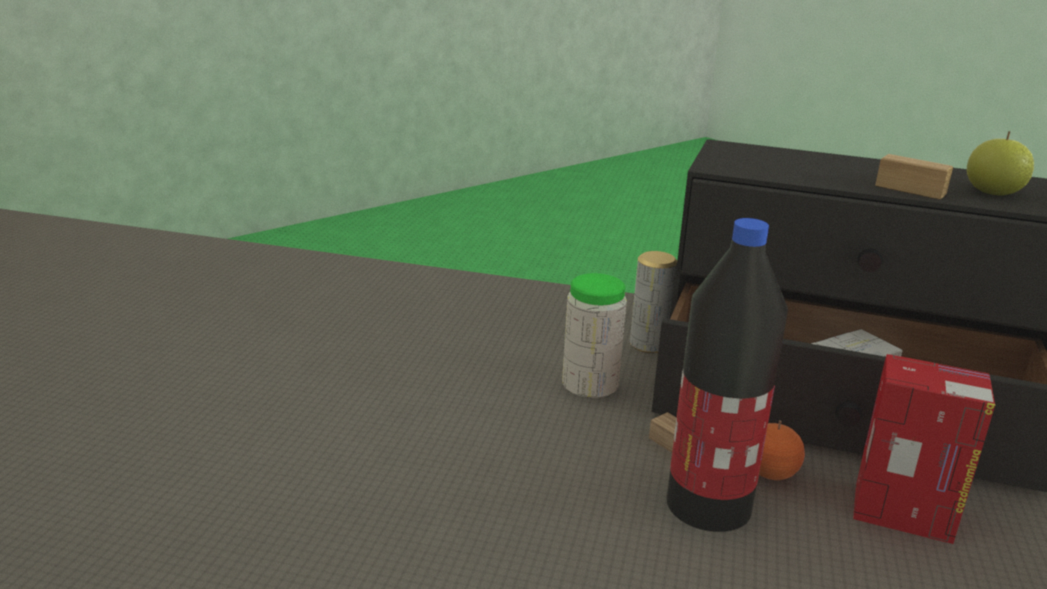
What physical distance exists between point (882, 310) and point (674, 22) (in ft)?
10.995

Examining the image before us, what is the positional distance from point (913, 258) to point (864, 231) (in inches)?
2.54

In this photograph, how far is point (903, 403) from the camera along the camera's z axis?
0.849 m

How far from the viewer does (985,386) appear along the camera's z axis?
0.847 meters

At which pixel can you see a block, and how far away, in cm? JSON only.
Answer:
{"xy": [914, 176], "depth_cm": 103.8}

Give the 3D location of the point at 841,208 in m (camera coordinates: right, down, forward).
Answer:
(0.373, -0.100, 1.043)

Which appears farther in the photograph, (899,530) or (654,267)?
(654,267)

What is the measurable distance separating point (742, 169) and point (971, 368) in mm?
376

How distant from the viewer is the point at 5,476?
0.928m

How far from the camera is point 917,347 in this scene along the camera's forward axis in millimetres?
1118

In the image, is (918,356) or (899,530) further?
(918,356)

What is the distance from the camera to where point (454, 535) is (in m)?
0.870

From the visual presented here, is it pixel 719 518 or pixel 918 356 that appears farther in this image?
pixel 918 356

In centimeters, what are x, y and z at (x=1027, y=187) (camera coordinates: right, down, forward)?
(61.6, -13.0, 108.7)

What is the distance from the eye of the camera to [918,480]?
34.36 inches

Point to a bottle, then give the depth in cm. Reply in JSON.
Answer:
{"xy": [727, 386], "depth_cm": 82.2}

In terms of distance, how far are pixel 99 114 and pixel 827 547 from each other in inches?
102.94

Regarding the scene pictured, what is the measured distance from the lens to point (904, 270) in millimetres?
1048

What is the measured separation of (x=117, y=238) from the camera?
154.1 cm
